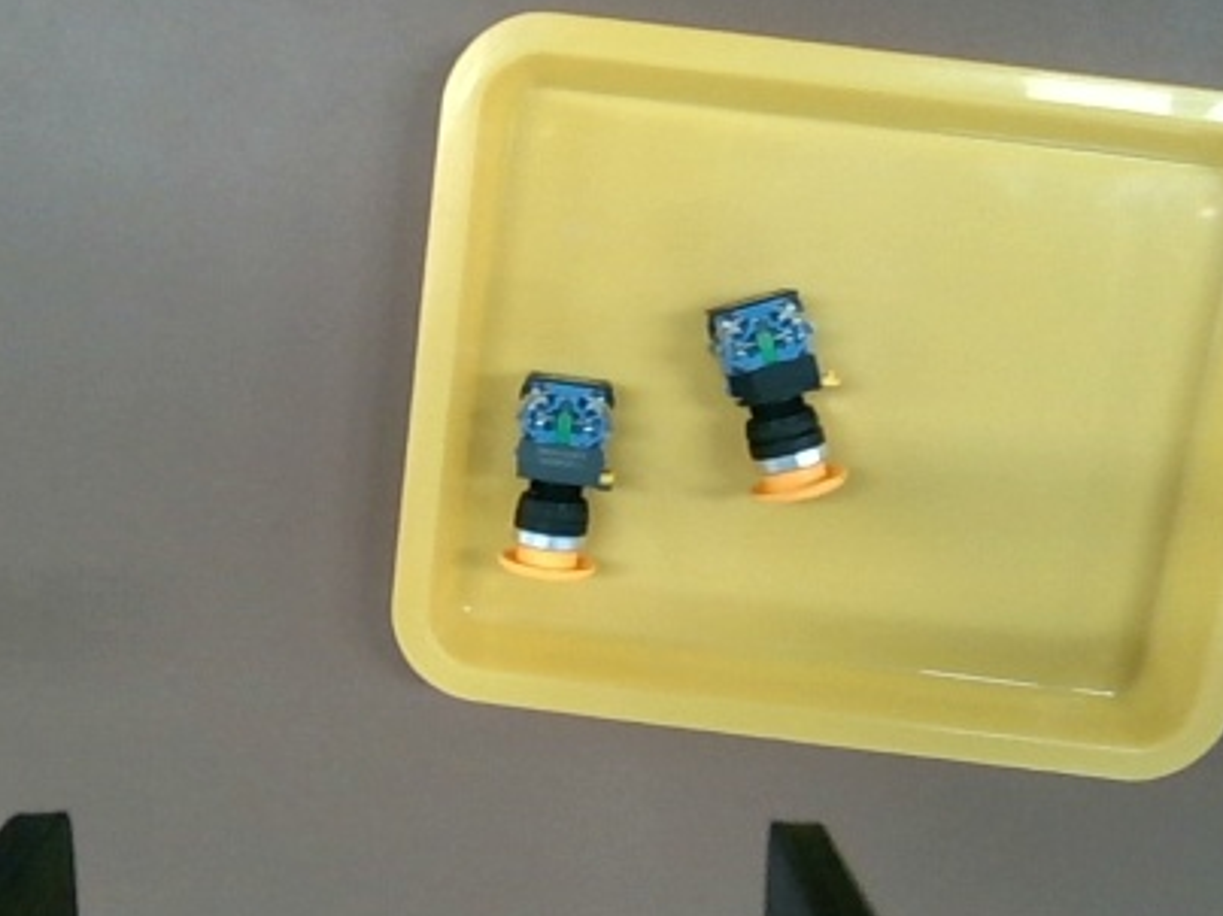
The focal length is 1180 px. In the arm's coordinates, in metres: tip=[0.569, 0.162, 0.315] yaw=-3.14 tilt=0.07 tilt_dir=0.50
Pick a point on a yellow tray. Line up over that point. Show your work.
Yellow tray: at (1066, 280)
Going straight down, the gripper lands at: (521, 467)
Gap right in the picture ≈ 0.212 m
Gap up in the picture ≈ 0.069 m
Picture right, in the arm's axes = (cos(yaw), sin(yaw)) = (cos(-3.14), sin(-3.14)) = (-1.000, -0.002)
Picture up, in the arm's axes = (-sin(yaw), cos(yaw)) = (0.002, -1.000)
Move = gap right × picture right + gap up × picture up = 0.212 × (-1.000, -0.002) + 0.069 × (0.002, -1.000) = (-0.212, -0.069) m
Target = tip + move = (0.569, 0.162) + (-0.212, -0.069) = (0.357, 0.093) m
Distance to move = √((-0.212)² + (-0.069)²) = 0.223 m
Lined up to begin with (within 0.02 m)? 0.223 ≥ 0.02, so no
